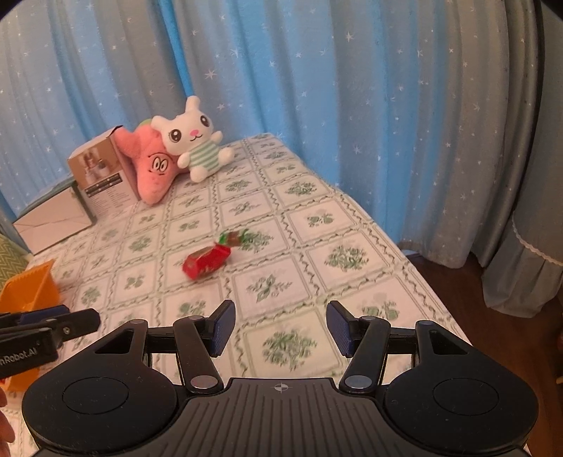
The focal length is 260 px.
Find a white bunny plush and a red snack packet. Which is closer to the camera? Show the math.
White bunny plush: pixel (188, 137), depth ≈ 49.8 cm
Red snack packet: pixel (206, 261), depth ≈ 33.3 cm
Comparison: 33.3 < 49.8
Closer: red snack packet
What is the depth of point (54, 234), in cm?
51.0
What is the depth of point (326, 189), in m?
0.44
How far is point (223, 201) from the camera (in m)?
0.47
